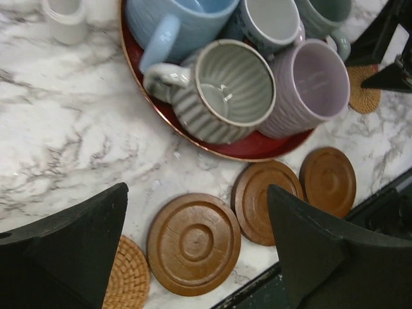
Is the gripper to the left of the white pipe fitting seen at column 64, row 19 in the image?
No
